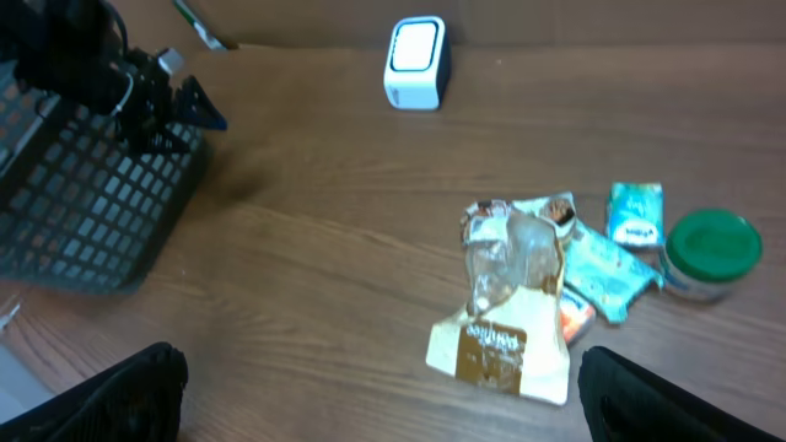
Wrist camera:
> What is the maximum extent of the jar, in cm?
9.4 cm.
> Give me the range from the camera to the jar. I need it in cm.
35.2 cm.
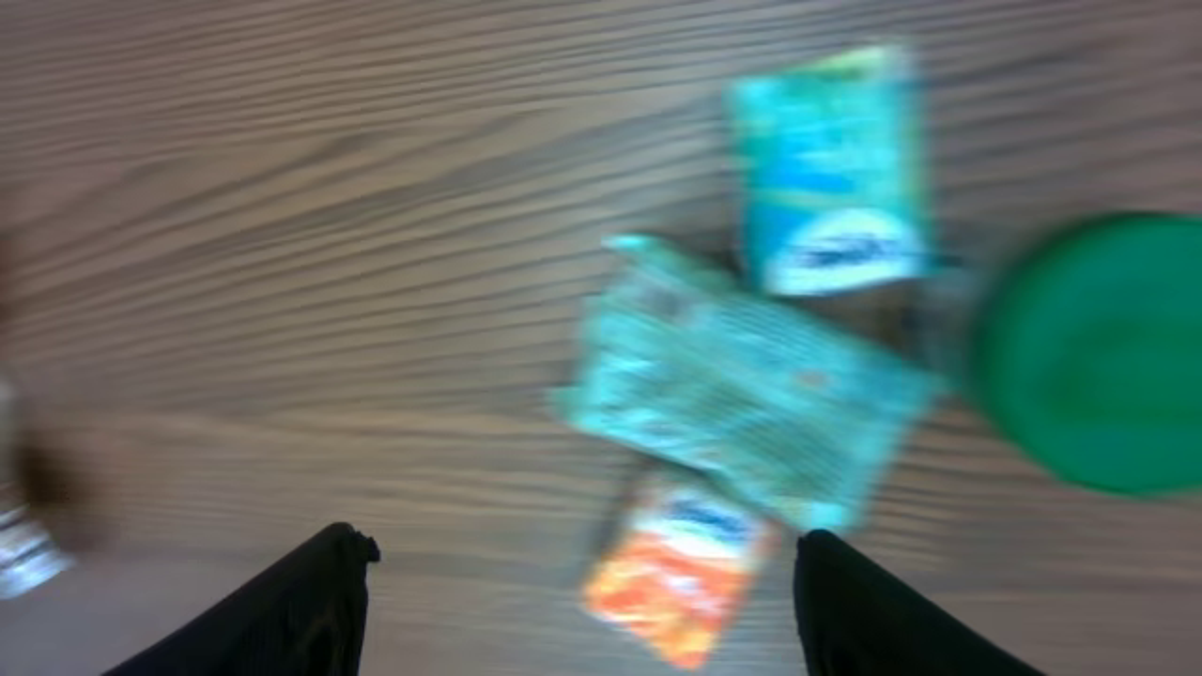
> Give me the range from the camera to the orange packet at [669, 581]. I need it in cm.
23.2 cm.
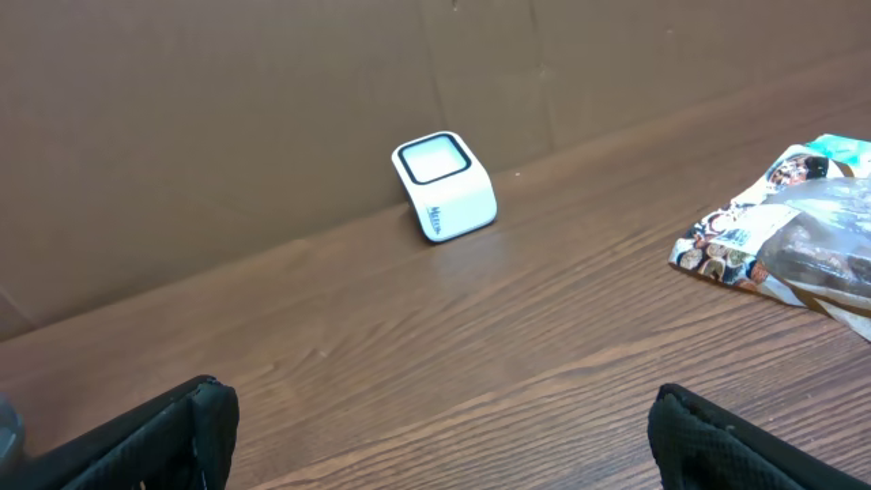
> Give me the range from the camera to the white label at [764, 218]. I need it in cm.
32.7 cm.
